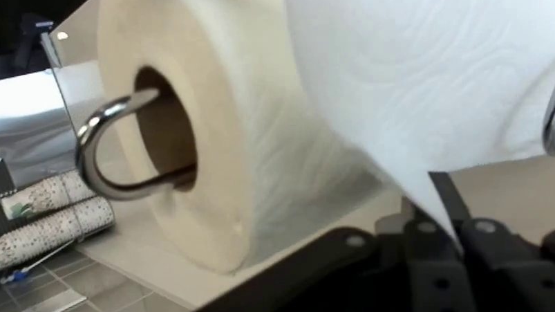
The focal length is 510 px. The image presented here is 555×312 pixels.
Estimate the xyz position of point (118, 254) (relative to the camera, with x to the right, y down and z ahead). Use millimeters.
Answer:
(-400, 252, 1340)

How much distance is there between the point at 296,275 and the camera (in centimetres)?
10.8

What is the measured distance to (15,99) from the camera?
148.1 centimetres

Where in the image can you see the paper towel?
(425, 46)

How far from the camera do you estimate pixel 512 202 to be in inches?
17.20

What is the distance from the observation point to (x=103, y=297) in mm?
1107

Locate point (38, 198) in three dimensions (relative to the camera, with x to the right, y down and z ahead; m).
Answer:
(-0.633, 0.115, 1.434)

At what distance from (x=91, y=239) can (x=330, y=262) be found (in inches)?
61.12

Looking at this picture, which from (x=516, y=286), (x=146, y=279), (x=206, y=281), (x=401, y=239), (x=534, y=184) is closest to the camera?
(x=516, y=286)

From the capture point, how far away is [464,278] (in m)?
0.10

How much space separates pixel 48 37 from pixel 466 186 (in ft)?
4.23

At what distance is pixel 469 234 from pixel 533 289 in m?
0.03

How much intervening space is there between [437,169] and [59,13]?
14.240 ft

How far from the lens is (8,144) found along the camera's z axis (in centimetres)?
146.1

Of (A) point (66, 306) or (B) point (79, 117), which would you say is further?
(B) point (79, 117)

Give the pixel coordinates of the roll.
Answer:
(294, 164)

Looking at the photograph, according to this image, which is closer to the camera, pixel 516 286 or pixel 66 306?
pixel 516 286

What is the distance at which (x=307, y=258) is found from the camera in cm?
11.5

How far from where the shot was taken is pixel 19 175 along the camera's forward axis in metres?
1.47
